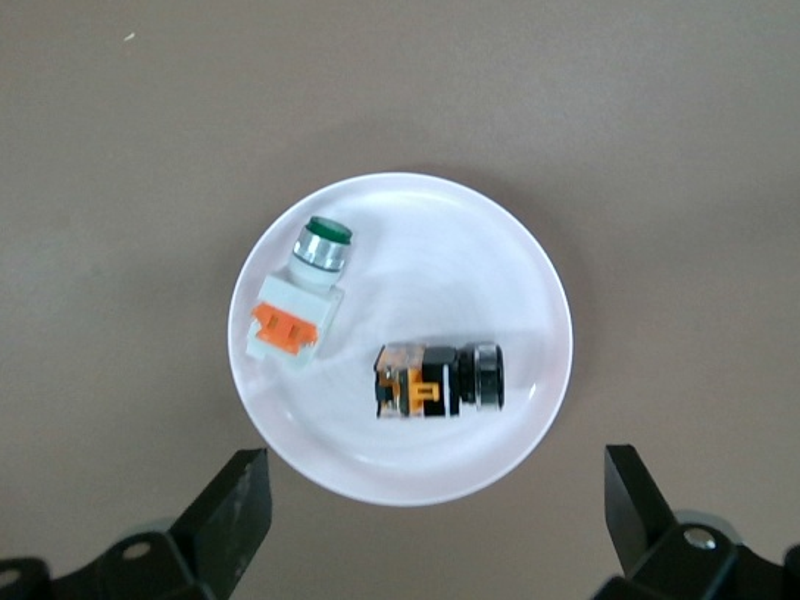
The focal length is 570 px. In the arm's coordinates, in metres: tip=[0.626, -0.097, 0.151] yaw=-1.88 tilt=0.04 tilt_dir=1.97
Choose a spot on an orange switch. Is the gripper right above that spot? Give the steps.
Orange switch: pixel (437, 381)
Going straight down, the gripper lands at: (460, 316)
Offset right in the image ~ -0.011 m
Offset up in the image ~ -0.025 m
Image right, in the arm's axes = (cos(yaw), sin(yaw)) = (cos(-1.88), sin(-1.88)) = (-0.304, -0.953)
Image up, in the arm's axes = (-sin(yaw), cos(yaw)) = (0.953, -0.304)
Move = offset right * image right + offset up * image up = -0.011 * (-0.304, -0.953) + (-0.025) * (0.953, -0.304) = (-0.020, 0.018) m
New position = tip + move = (0.626, -0.097) + (-0.020, 0.018) = (0.606, -0.079) m
Distance to move = sqrt((-0.020)**2 + 0.018**2) = 0.027 m
Lined up (within 0.02 m)? 0.027 >= 0.02, so no
